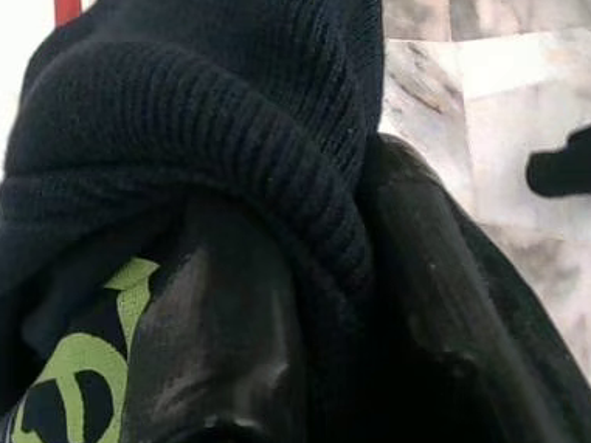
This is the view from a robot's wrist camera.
Less than 0.2 m between the lens and the black shirt @ <211, 93>? yes
Less than 0.94 m between the lens and the point at <556, 65>? no
Less than 0.2 m between the lens and the point at <312, 93>? yes
Less than 0.05 m between the lens and the point at <110, 321>? no
Less than 0.035 m between the lens and the point at <338, 353>? no
